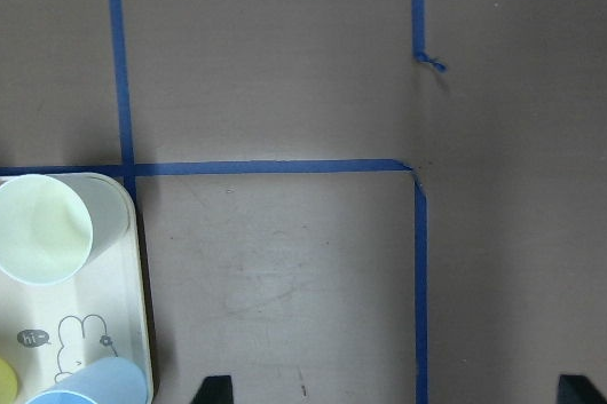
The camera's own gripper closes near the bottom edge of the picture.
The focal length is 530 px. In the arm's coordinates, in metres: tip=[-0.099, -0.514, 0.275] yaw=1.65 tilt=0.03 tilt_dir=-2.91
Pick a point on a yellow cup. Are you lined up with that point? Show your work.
Yellow cup: at (4, 381)
Spot straight below the gripper: (378, 237)
Error right in the picture ≈ -0.319 m
Error up in the picture ≈ -0.113 m
Picture right, in the arm's axes = (cos(yaw), sin(yaw)) = (cos(1.65), sin(1.65)) = (-0.079, 0.997)
Picture up, in the arm's axes = (-sin(yaw), cos(yaw)) = (-0.997, -0.079)
Move = error right × picture right + error up × picture up = -0.319 × (-0.079, 0.997) + (-0.113) × (-0.997, -0.079) = (0.138, -0.309) m
Target = tip + move = (-0.099, -0.514) + (0.138, -0.309) = (0.039, -0.823) m
Distance to move = √(0.138² + (-0.309)²) = 0.338 m
Lined up (within 0.02 m)? 0.338 ≥ 0.02, so no
